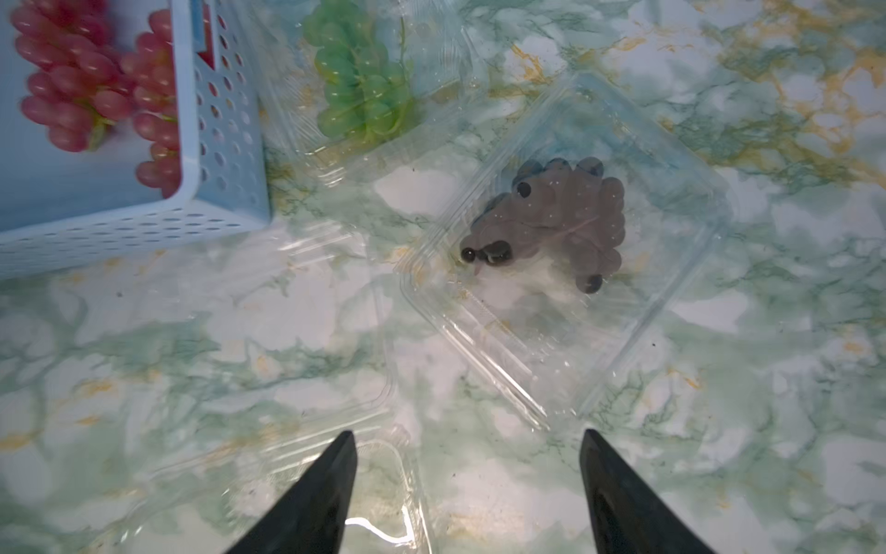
**Question:** Ignoring left-right and up-down, how far ahead of the fingers along the gripper's axis is the green grapes @ 360,86, in centimeters? Tell me briefly.
**Answer:** 19 centimetres from the fingertips.

**Question:** Ignoring left-right and up-down, how far ahead of the fingers along the gripper's axis is the dark grapes @ 551,225, in centimeters? Tell me briefly.
**Answer:** 13 centimetres from the fingertips.

**Question:** what's the side-to-side gap from the fingers to the green grapes @ 360,86
[centimeters] Tell me briefly.
**Answer:** Close to 7 centimetres to the left.

**Question:** Where is the dark grapes @ 551,225 left-right relative to the gripper fingers, and how far, in centimeters? Answer in a sentence.
**Answer:** That's 6 centimetres to the right.

**Question:** how much up/down does the arm need to go, in the gripper's frame, to face the green grapes @ 360,86 straight on
[centimeters] Answer in a sentence.
**Answer:** Move 10 centimetres up.

